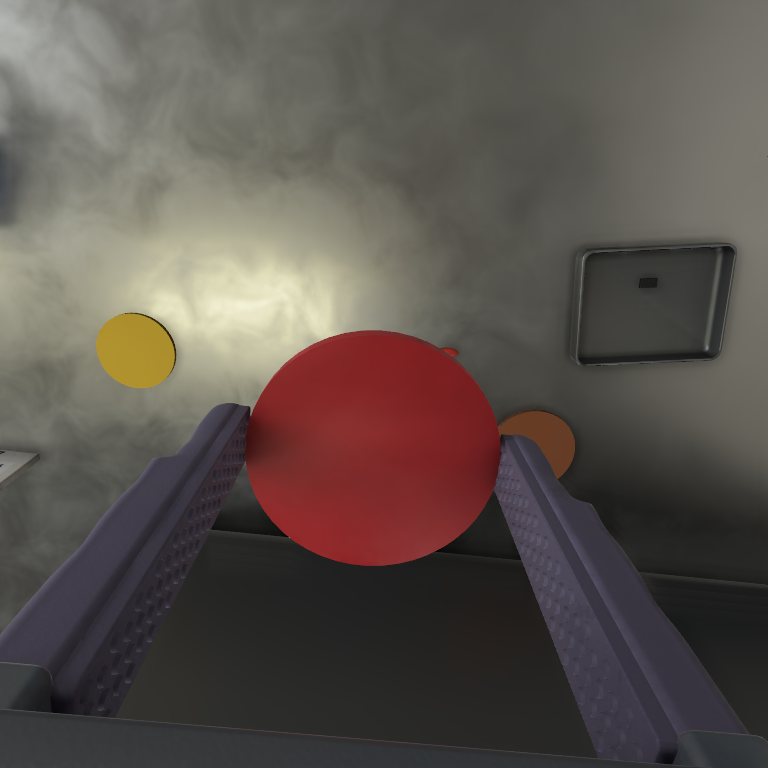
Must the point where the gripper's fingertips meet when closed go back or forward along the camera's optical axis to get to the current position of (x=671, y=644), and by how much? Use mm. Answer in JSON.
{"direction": "back", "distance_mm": 79}

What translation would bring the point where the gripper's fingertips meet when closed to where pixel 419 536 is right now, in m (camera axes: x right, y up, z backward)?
(0.014, -0.029, -0.002)

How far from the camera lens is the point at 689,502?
0.60 meters

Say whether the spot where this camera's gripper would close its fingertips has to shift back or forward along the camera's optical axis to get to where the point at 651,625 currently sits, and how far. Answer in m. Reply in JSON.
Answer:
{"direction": "back", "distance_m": 0.075}

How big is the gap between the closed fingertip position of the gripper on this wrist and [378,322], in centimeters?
37.2

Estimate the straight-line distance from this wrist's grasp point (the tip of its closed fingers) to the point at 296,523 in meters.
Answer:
0.03

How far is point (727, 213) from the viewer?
0.50 metres

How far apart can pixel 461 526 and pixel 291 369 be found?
0.07m

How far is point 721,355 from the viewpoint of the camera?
0.54 metres

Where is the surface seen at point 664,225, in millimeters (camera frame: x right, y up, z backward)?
(259, 147, -503)

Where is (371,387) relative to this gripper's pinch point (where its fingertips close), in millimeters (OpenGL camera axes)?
(0, 18, 15)

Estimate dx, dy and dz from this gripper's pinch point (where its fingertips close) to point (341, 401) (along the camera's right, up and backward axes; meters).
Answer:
(-0.009, 0.014, 0.013)

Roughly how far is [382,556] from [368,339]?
7.1cm

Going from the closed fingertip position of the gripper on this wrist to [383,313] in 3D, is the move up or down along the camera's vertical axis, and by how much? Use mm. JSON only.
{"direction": "up", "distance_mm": 87}

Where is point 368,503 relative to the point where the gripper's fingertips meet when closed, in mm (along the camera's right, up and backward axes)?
(-2, -18, 2)

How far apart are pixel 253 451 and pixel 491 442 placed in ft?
0.23

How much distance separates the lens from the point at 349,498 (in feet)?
0.54

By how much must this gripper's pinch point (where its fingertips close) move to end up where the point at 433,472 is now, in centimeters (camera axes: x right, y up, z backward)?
(1.8, -0.8, 0.6)

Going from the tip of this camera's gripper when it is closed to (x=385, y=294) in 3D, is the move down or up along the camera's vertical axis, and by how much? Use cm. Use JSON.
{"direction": "up", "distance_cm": 10.5}

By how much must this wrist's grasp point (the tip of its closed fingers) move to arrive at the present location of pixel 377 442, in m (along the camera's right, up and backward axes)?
(0.001, 0.002, 0.009)
